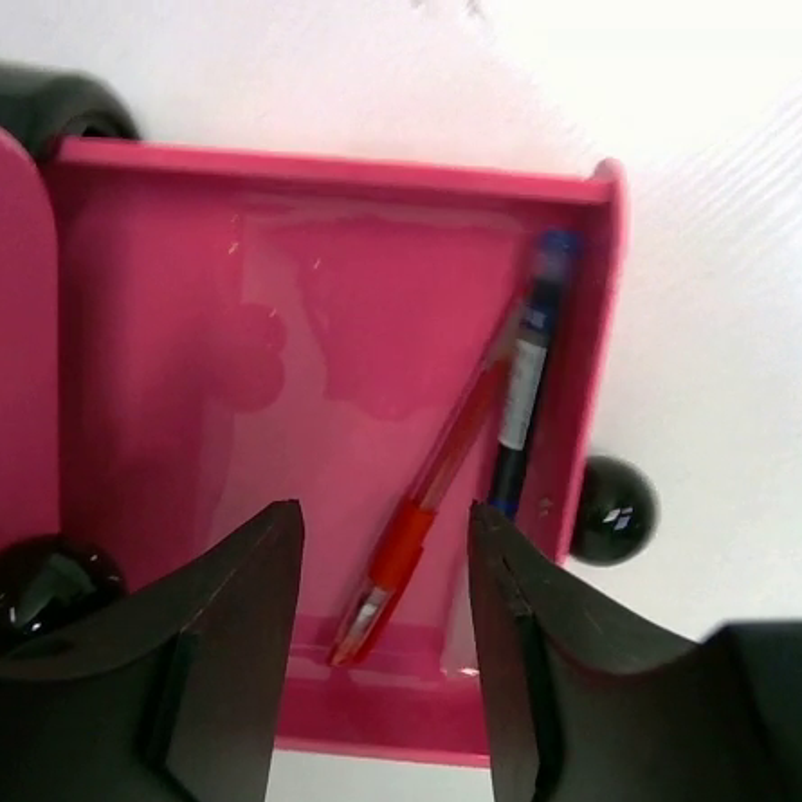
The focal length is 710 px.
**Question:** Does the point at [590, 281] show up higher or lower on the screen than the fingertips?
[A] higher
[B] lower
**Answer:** [A] higher

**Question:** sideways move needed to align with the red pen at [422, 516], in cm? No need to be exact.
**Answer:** right by 1 centimeter

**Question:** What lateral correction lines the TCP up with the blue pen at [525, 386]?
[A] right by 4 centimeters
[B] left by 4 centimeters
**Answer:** [A] right by 4 centimeters

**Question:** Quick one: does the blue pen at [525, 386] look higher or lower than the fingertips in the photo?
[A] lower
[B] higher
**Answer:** [B] higher

